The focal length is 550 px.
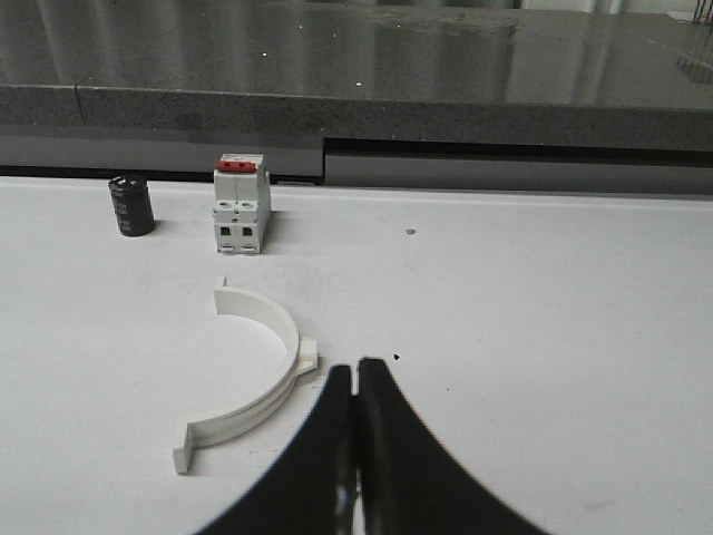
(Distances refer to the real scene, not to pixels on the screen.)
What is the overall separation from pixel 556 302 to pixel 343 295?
0.162 metres

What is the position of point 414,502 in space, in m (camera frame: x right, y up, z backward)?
(0.007, -0.030, -0.066)

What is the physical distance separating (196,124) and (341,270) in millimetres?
214

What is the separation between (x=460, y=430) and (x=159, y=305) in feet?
0.753

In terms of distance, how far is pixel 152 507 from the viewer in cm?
26.9

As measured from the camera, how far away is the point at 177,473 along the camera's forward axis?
28.5cm

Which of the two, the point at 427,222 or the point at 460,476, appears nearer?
the point at 460,476

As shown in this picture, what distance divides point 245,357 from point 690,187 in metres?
0.490

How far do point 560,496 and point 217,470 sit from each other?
17.6 cm

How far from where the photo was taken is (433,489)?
6.9 cm

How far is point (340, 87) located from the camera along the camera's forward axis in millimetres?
546

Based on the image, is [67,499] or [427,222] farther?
[427,222]

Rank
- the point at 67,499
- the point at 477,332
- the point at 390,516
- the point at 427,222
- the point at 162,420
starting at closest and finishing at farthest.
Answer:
the point at 390,516, the point at 67,499, the point at 162,420, the point at 477,332, the point at 427,222

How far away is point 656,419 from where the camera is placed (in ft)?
1.065

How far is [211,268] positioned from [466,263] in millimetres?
211

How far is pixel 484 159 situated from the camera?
55.7 cm

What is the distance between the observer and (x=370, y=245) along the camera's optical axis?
0.482 m

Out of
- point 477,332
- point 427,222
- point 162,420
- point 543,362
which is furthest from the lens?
point 427,222

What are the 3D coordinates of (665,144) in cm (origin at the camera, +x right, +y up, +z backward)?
(30.0, 10.6, -53.1)

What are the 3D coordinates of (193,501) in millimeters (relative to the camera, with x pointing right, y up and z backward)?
(-79, -121, -272)

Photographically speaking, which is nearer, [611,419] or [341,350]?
[611,419]

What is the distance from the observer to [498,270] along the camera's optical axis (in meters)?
0.455

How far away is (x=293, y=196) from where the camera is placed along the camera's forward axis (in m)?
0.560
